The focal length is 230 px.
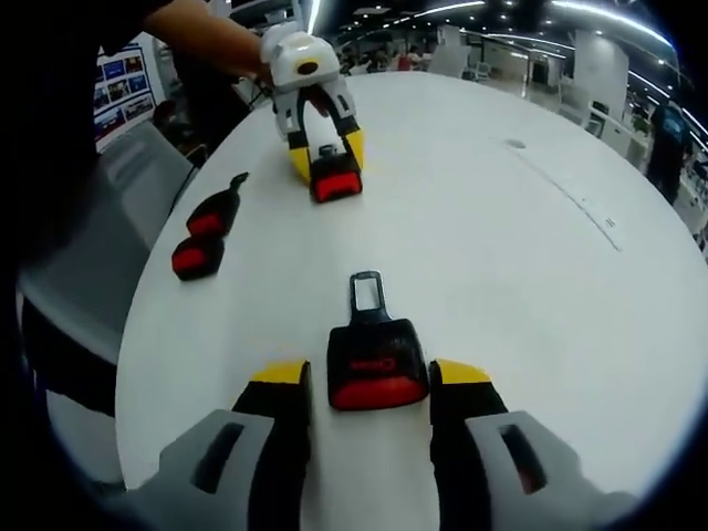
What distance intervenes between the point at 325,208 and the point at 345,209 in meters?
0.021

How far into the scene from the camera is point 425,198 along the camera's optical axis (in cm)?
21.6

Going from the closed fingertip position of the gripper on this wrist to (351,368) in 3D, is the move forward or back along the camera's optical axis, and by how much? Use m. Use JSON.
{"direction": "back", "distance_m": 0.027}

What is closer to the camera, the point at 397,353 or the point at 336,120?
the point at 397,353

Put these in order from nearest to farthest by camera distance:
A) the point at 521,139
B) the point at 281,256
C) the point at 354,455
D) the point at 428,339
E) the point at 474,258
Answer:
the point at 354,455
the point at 428,339
the point at 474,258
the point at 281,256
the point at 521,139

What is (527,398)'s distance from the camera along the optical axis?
3.63 inches

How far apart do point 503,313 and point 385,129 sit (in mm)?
360

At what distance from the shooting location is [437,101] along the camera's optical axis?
0.526 metres

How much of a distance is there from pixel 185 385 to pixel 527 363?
232mm

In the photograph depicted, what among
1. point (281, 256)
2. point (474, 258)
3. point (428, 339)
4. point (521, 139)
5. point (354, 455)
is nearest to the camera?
point (354, 455)

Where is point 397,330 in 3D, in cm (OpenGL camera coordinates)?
(1.8, -3.4, -11.3)

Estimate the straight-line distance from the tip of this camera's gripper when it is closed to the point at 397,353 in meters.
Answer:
0.034

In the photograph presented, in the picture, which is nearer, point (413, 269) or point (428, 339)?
point (428, 339)

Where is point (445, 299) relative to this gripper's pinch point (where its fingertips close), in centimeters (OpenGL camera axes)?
(5.0, 3.8, -1.9)

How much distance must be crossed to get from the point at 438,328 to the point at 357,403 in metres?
0.067

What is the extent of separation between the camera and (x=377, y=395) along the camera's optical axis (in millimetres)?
92

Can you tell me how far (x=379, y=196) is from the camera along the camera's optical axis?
0.227 m

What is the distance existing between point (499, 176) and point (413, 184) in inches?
4.49

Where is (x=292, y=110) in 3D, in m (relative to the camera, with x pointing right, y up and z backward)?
(-0.080, 0.176, -0.222)

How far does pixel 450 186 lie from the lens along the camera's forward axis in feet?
0.744

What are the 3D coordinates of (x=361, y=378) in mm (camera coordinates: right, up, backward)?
(0, -52, -95)

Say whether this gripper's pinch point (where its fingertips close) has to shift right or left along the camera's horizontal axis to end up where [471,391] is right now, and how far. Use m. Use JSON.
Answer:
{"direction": "right", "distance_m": 0.038}

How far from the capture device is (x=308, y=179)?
0.824 ft

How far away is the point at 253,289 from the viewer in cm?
16.9

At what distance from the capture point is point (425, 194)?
221mm

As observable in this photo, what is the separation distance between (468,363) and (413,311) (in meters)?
0.048

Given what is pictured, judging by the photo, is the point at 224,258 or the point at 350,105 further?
the point at 350,105
